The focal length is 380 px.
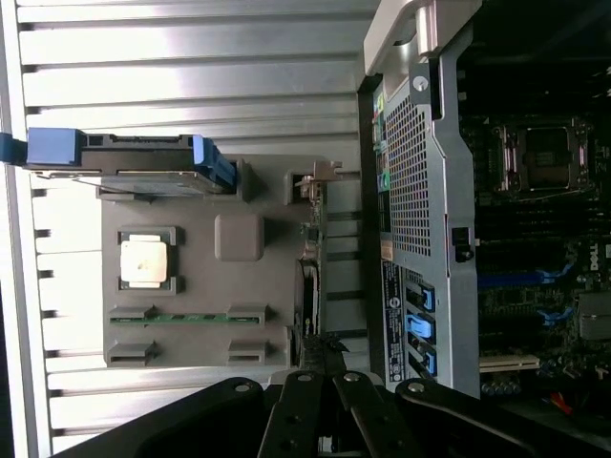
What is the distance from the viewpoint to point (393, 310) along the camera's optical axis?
1.191 ft

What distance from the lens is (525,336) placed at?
1.206 feet

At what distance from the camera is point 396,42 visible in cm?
25.7

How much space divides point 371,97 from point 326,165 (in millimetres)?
143

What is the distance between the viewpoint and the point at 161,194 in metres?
0.34

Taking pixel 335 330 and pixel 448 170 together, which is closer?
pixel 448 170

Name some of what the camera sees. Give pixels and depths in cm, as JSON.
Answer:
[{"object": "gpu", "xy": [311, 271], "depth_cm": 29.9}]

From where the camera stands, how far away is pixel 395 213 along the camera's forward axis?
307 mm

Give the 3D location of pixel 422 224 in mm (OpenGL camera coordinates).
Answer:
(79, 6, -252)

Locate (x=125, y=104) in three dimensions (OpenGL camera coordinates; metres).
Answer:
(-0.176, 0.127, -0.366)

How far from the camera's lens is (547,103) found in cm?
36.0

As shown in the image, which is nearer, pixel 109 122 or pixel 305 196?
pixel 305 196

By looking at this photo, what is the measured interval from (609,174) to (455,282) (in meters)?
0.28

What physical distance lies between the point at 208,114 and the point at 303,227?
14.6 cm

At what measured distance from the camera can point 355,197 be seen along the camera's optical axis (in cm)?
37.6

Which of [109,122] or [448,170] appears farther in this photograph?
[109,122]

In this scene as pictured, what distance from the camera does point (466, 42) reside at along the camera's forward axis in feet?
0.73

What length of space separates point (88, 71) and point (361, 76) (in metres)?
0.26
